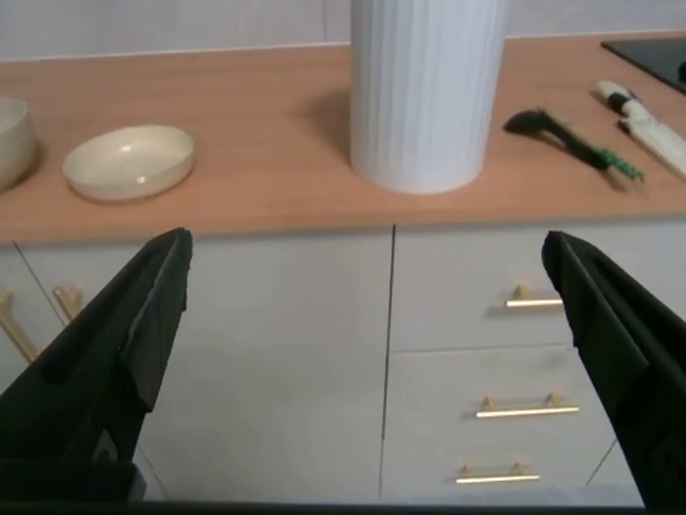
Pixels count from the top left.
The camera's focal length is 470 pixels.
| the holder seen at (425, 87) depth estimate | 0.389 meters. |
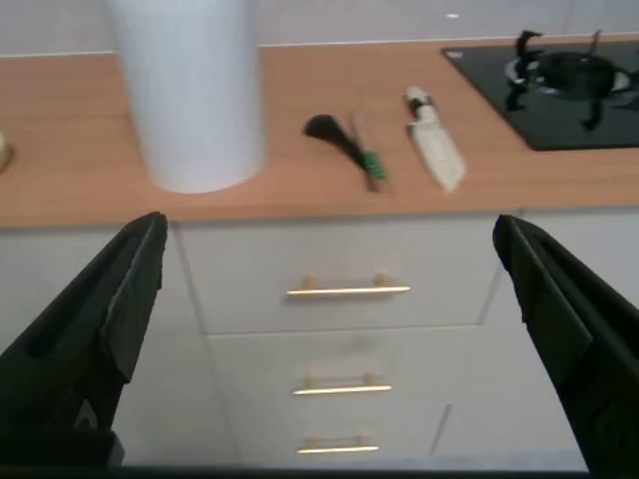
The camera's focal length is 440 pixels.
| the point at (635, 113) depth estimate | 0.616 meters. |
